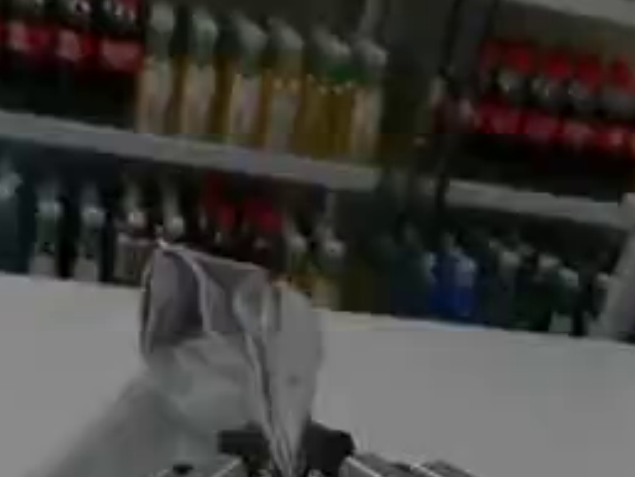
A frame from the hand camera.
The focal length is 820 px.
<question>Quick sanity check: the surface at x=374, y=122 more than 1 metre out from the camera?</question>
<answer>yes</answer>
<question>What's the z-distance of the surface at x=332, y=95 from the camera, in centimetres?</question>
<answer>The camera is 138 centimetres from the surface at x=332, y=95.</answer>
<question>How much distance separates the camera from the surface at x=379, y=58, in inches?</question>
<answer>55 inches, roughly.</answer>
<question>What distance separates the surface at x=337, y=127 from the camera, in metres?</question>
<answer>Approximately 1.41 metres.</answer>
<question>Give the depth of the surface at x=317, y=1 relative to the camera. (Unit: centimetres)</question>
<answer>About 167 centimetres from the camera.</answer>
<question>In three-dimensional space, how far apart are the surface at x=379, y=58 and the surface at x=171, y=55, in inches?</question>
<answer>roughly 14 inches</answer>
